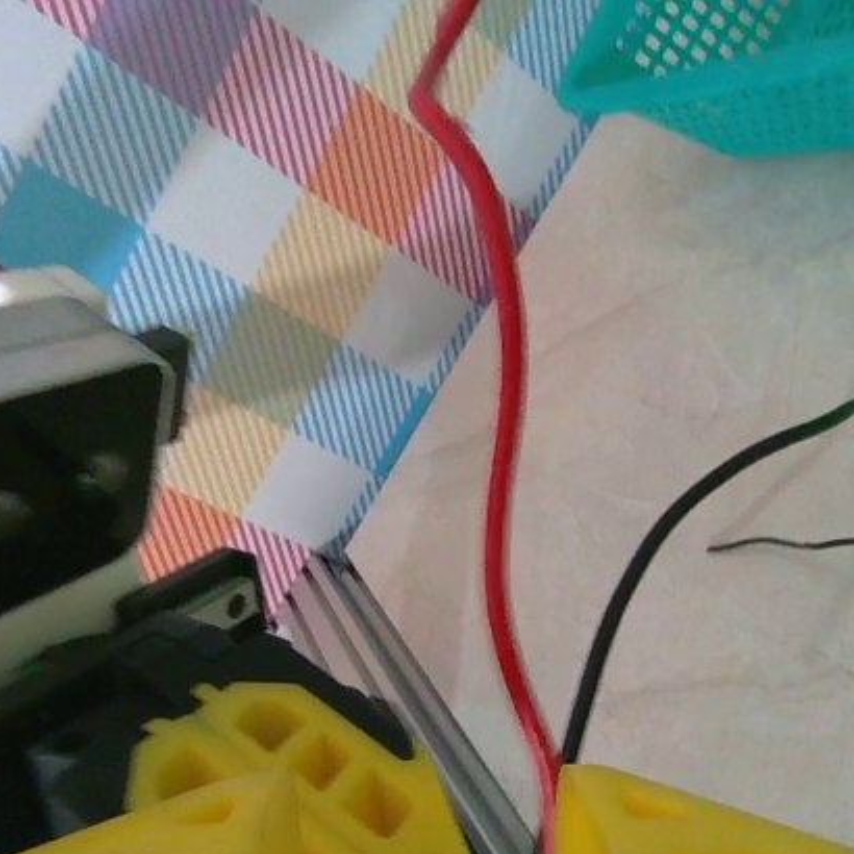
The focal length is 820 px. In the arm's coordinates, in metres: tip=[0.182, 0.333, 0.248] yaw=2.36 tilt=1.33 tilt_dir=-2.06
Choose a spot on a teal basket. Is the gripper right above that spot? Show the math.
Teal basket: pixel (750, 76)
Where the gripper would land: right of the picture
Gap right in the picture: about 0.058 m, ignoring height (the point only appears left of the landing spot because of the viewpoint)
Gap up in the picture: about 0.301 m
Picture right, in the arm's axes = (cos(yaw), sin(yaw)) = (cos(2.36), sin(2.36)) = (-0.710, 0.704)
Picture up, in the arm's axes = (-sin(yaw), cos(yaw)) = (-0.704, -0.710)
Move = gap right * picture right + gap up * picture up = 0.058 * (-0.710, 0.704) + 0.301 * (-0.704, -0.710) = (-0.253, -0.173) m
New position = tip + move = (0.182, 0.333) + (-0.253, -0.173) = (-0.071, 0.160) m
Distance to move = sqrt((-0.253)^2 + (-0.173)^2) = 0.306 m
Lined up (within 0.02 m)? 0.306 >= 0.02, so no
